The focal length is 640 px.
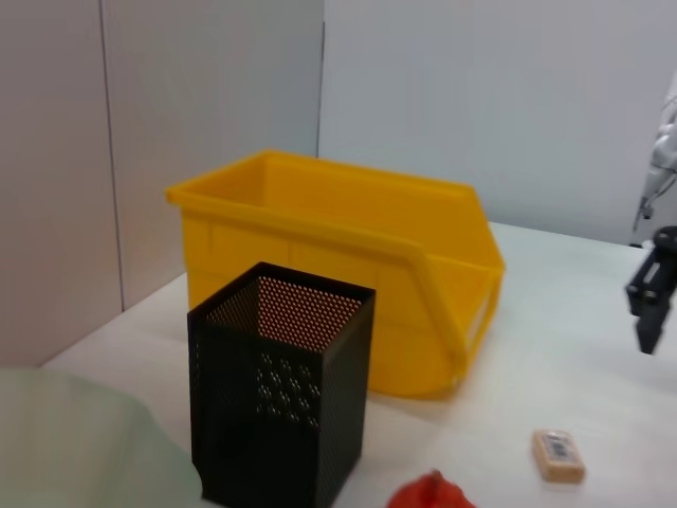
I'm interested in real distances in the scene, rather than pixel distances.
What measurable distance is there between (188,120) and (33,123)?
0.170 metres

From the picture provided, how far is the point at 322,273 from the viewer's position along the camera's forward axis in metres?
0.415

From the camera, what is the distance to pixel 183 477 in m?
0.290

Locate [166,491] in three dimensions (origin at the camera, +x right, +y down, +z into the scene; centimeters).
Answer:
(-7.3, 10.4, 28.7)

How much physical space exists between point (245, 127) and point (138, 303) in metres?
0.216

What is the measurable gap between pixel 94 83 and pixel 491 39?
0.470 meters

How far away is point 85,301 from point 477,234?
0.975ft

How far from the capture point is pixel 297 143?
789 millimetres

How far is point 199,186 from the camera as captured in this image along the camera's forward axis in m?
0.457

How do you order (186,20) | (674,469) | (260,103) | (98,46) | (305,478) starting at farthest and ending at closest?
(260,103)
(186,20)
(98,46)
(674,469)
(305,478)

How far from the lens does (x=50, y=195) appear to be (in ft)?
1.393

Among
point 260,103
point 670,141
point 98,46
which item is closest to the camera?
point 98,46

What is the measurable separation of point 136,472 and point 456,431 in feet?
0.661

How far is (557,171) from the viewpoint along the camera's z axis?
30.31 inches

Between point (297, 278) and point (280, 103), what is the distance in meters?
0.408

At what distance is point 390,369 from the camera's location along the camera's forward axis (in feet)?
1.392

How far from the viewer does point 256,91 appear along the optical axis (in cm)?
65.8

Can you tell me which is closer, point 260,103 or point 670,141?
point 260,103

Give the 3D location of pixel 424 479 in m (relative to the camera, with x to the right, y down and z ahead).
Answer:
(0.038, 0.092, 0.267)

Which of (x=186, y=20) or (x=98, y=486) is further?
(x=186, y=20)

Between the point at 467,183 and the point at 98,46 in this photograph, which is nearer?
the point at 98,46

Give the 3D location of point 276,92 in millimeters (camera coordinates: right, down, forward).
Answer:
(-60, -179, 704)

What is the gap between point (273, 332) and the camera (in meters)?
0.375
